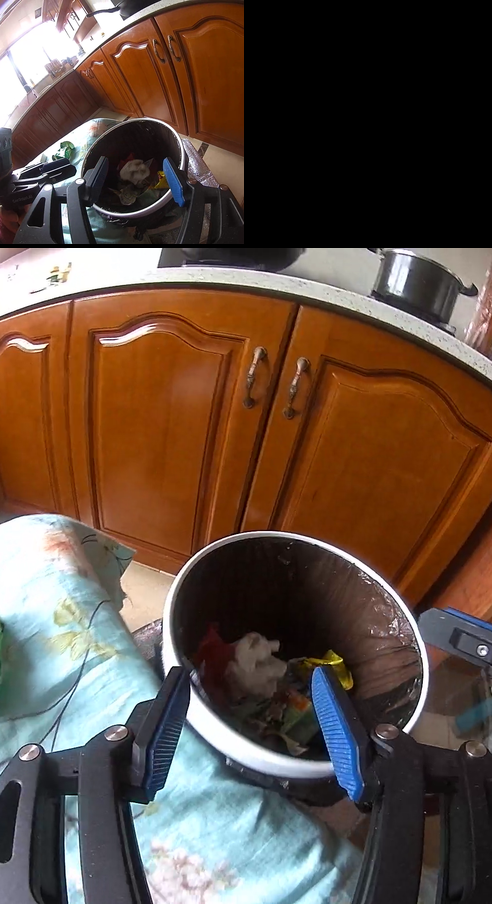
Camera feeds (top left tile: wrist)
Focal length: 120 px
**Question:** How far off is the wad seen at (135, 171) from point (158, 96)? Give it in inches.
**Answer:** About 18.6 in apart.

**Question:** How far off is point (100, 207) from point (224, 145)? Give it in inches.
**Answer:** About 25.2 in apart.

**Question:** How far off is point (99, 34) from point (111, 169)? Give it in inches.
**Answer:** About 65.5 in apart.

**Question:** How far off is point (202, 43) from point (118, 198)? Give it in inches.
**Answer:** About 19.1 in apart.

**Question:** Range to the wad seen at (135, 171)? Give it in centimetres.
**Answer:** About 24.2 cm from the camera.

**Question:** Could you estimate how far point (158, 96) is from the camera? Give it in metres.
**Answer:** The camera is 0.607 m from point (158, 96).

